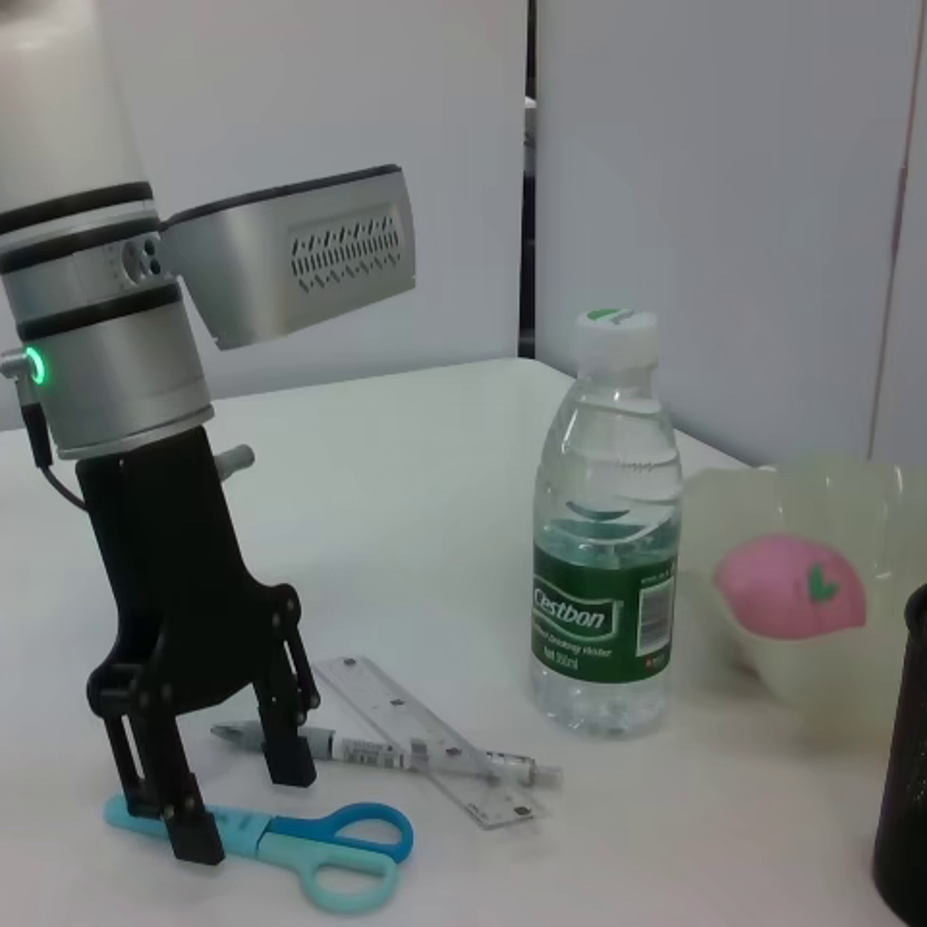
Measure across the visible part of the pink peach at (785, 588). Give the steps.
Actual span ≈ 5.7 cm
Edge pixels: (728, 603), (853, 571)
Apparent span = sqrt((853 - 728)^2 + (603 - 571)^2) = 129 px
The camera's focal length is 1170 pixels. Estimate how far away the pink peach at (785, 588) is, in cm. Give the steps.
Depth = focal length * actual span / apparent span = 1170 * 5.7 / 129 = 51.7 cm
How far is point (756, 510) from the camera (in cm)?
63.2
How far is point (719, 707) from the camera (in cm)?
52.3
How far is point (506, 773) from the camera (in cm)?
47.3
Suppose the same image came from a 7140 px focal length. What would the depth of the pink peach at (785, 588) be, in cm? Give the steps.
Depth = focal length * actual span / apparent span = 7140 * 5.7 / 129 = 315.5 cm
